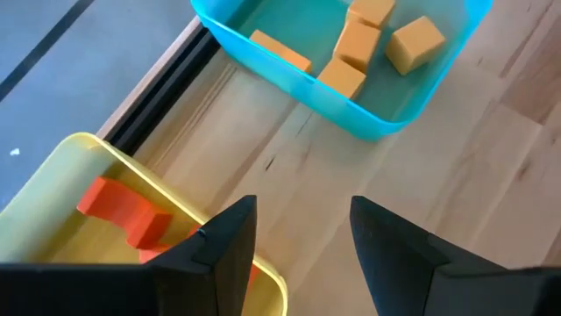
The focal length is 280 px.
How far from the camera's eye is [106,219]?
22.5 centimetres

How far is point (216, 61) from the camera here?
10.69 inches

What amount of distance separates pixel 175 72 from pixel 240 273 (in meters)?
0.221

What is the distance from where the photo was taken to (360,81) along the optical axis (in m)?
0.220

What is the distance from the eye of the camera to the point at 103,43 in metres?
1.344

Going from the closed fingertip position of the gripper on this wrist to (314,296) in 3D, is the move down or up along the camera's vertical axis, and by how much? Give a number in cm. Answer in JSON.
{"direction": "down", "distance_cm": 8.4}

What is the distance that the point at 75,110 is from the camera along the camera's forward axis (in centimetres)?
127.0

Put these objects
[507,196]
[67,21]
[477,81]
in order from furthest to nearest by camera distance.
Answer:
[67,21] → [477,81] → [507,196]

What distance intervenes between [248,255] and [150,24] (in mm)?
1558

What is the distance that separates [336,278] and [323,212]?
0.051 m

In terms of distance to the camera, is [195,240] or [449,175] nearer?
[195,240]

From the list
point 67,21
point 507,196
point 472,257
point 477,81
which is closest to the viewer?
point 472,257

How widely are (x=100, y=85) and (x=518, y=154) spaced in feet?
4.972

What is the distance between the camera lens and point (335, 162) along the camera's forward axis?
0.239 meters

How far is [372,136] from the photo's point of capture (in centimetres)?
22.1

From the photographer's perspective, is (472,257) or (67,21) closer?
(472,257)

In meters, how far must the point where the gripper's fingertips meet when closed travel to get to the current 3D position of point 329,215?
0.125

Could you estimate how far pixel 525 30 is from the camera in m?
0.250

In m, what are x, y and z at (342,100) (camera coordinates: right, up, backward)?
(0.039, 0.039, -0.184)

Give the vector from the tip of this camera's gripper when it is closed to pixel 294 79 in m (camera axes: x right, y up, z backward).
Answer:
(-0.001, 0.078, -0.097)

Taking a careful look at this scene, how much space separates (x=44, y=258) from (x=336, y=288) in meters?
0.245

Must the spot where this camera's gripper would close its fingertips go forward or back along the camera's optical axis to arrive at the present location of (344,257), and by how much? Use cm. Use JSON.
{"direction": "forward", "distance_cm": 11.1}

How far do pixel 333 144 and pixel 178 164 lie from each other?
0.449 ft

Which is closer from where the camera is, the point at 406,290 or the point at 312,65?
the point at 406,290

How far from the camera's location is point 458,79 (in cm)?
24.6

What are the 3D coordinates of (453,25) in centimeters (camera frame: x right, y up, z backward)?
(13.7, 10.8, -22.4)

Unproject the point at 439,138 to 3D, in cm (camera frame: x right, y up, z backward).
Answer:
(13.1, 1.9, -23.6)
